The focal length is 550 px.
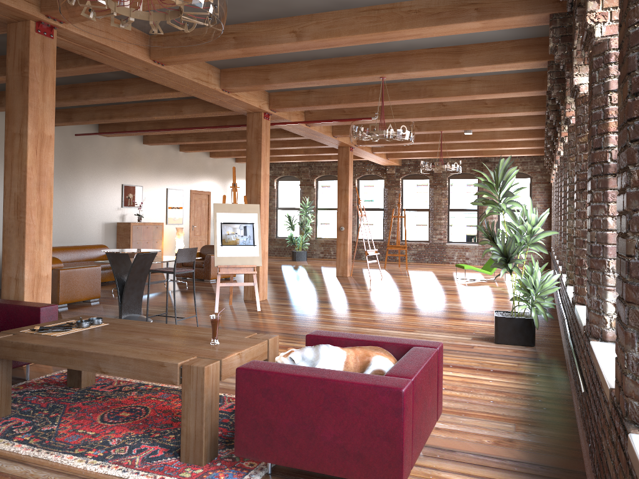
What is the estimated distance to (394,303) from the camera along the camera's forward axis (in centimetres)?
900

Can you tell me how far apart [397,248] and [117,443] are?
41.7 feet

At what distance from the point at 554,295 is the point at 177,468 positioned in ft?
29.1

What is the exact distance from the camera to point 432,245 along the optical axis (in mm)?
17121

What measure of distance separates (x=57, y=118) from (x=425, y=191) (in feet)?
35.5

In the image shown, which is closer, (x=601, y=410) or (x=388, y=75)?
(x=601, y=410)

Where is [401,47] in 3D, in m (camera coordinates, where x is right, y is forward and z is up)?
(0.97, 6.52, 1.96)

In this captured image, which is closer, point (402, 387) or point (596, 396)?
point (402, 387)

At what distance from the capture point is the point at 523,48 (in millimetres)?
6134

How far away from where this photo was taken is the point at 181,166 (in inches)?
590

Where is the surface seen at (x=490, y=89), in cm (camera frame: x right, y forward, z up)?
(238, 767, 173)

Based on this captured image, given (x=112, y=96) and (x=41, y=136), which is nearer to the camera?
(x=41, y=136)

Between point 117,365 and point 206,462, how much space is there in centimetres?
75

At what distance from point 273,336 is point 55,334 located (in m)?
1.45

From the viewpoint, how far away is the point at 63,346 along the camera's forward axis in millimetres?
3355

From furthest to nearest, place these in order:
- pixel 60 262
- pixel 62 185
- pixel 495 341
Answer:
1. pixel 62 185
2. pixel 60 262
3. pixel 495 341

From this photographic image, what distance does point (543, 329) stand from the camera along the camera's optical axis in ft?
22.9

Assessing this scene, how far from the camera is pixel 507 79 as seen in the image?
24.9 ft

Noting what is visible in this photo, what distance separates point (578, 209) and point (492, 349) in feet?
6.48

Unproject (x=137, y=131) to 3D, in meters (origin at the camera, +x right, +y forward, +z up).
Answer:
(-3.60, 10.94, 1.64)

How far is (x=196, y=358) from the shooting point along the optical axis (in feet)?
10.2

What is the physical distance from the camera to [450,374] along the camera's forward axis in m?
4.87

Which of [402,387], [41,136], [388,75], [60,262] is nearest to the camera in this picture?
[402,387]
